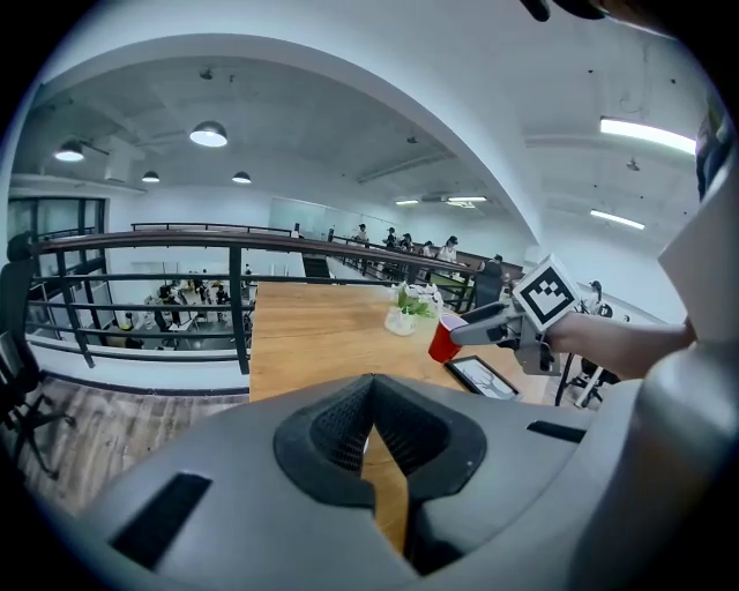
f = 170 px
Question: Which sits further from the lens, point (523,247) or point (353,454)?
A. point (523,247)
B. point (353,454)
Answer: A

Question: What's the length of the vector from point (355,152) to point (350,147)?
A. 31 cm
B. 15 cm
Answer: A

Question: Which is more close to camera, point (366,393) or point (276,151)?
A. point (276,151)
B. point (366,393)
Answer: B

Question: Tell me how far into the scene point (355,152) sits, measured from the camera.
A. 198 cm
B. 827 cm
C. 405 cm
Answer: C

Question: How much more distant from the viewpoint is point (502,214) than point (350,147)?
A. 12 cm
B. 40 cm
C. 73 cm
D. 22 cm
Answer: C

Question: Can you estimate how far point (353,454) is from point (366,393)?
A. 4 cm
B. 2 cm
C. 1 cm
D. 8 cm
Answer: A

